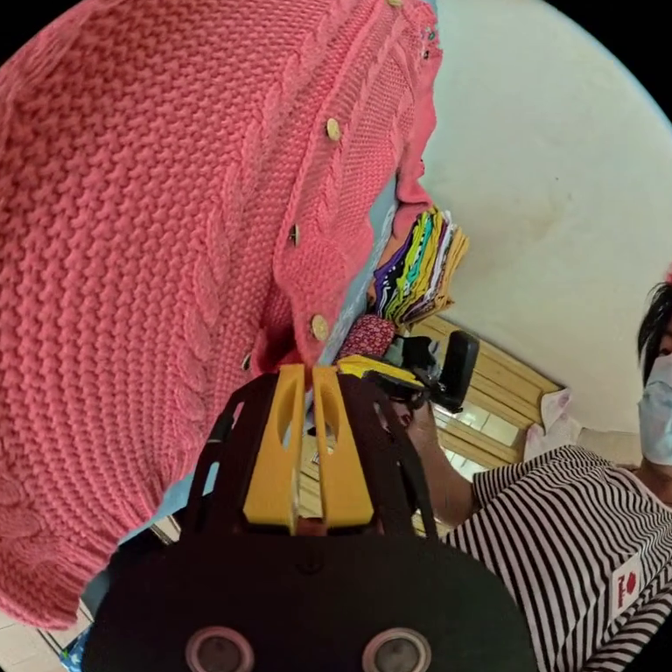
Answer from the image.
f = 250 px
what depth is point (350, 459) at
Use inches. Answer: 2.9
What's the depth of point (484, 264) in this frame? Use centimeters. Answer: 109.1
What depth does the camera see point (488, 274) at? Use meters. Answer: 1.135
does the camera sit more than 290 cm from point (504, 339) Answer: no
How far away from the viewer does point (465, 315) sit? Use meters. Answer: 1.629
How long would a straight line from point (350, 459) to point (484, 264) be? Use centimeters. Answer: 131.6
